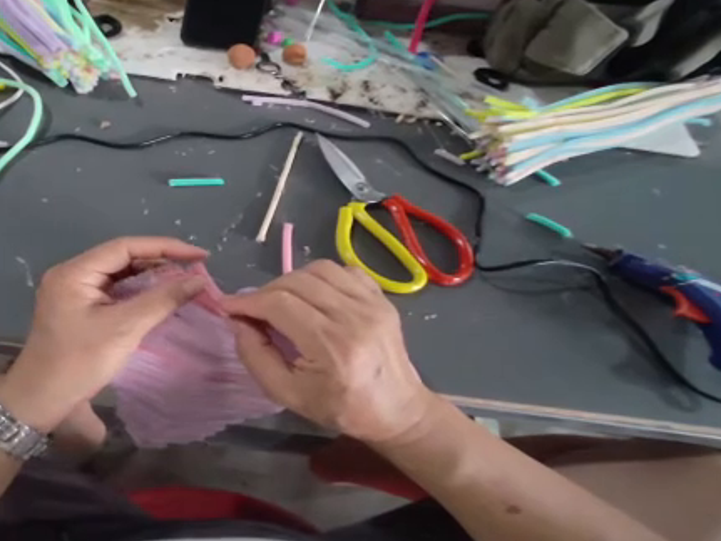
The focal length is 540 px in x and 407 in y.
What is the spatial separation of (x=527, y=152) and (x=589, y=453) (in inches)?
13.24

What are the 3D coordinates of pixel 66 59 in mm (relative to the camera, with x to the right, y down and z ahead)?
(-253, -245, 417)

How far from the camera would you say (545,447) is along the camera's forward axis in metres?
0.546

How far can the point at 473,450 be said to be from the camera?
11.82 inches

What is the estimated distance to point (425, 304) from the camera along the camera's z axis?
0.426 metres

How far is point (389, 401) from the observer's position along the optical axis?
0.290m

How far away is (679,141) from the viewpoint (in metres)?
0.649

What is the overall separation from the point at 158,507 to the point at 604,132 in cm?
59.7

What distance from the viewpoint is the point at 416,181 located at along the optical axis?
1.648 feet

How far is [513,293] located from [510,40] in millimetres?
360

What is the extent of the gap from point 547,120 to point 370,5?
0.267 metres

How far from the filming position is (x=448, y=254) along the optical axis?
1.480 ft

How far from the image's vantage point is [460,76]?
606 millimetres

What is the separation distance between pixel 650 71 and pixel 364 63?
28.7 cm

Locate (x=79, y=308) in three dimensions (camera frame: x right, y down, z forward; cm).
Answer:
(-14.2, 2.6, 25.1)

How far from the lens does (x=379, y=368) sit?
0.276 m

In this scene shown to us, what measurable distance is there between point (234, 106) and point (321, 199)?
0.513 feet

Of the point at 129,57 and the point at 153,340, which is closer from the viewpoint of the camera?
the point at 153,340

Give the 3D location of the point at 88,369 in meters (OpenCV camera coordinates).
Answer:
(-0.134, 0.065, 0.246)
